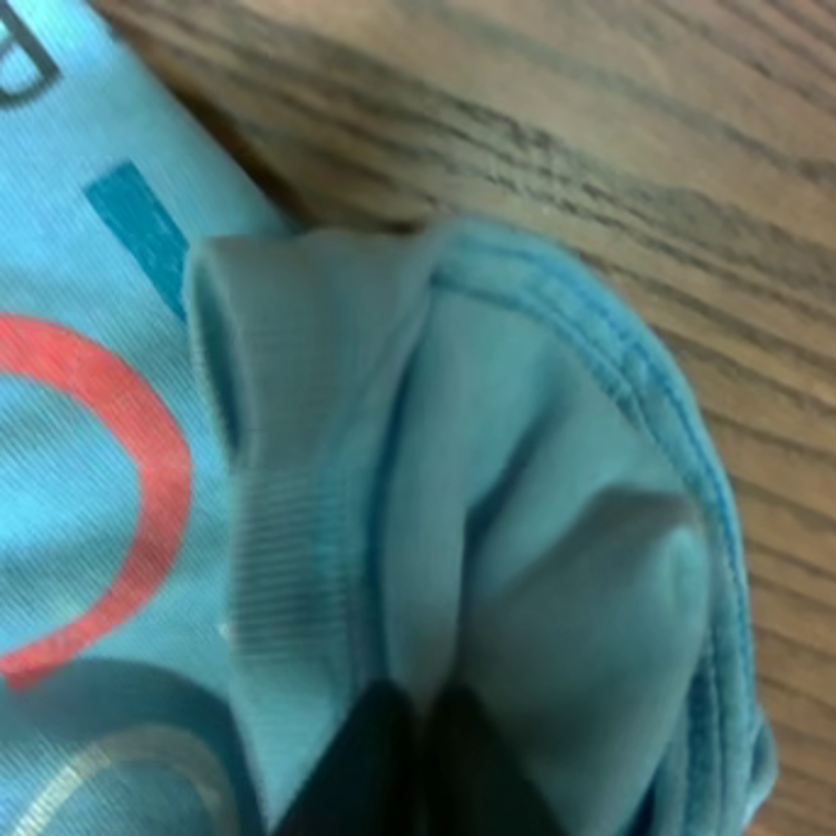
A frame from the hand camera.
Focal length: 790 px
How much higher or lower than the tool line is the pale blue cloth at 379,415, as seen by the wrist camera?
up 3.0 cm
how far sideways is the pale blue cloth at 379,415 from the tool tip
left 0.5 cm
